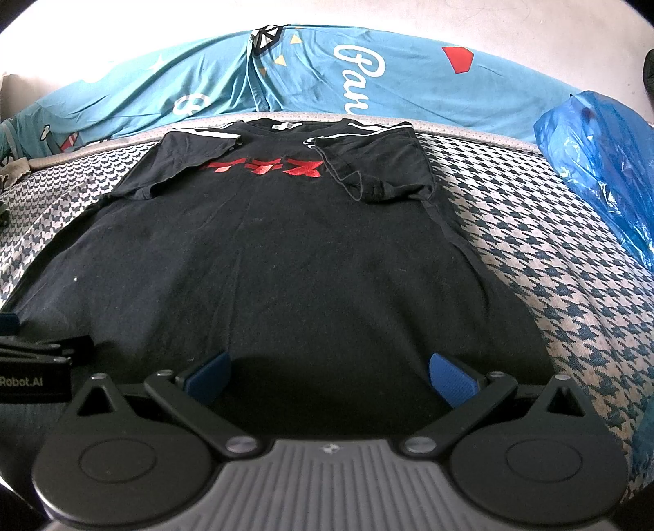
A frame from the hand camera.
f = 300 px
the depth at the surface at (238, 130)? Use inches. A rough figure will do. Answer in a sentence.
Seen from the camera, the surface at (238, 130) lies at a depth of 14 inches.
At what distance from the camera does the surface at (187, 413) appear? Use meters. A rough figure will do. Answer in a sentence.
From where the picture was taken, the surface at (187, 413) is about 0.07 meters away.
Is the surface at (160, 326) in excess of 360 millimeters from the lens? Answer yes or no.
no
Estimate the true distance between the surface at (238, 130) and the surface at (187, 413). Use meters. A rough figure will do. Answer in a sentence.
The distance separating the surface at (238, 130) and the surface at (187, 413) is roughly 0.40 meters.
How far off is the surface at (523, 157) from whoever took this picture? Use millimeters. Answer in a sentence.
The surface at (523, 157) has a depth from the camera of 392 millimeters.
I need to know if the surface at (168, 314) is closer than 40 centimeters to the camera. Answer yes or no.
yes
